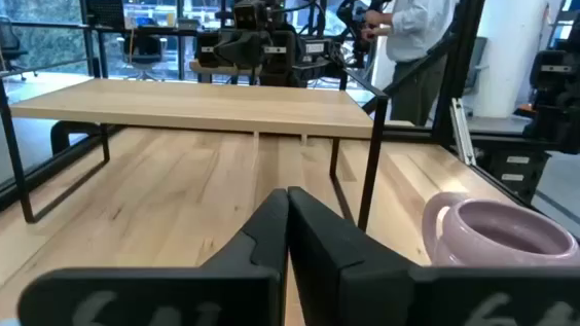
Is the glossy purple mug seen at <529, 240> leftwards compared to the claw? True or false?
false
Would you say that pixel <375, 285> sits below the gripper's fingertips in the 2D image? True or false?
True.
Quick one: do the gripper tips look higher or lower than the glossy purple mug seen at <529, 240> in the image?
The gripper tips are higher in the image.
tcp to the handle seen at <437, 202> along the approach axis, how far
Something like 19.8 centimeters.
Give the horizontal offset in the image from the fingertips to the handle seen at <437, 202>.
Estimate: 17.4 centimeters right.
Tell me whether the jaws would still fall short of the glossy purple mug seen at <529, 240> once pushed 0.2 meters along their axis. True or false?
false
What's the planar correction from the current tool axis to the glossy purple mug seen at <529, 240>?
Move 21.4 centimeters right and 11.1 centimeters down.
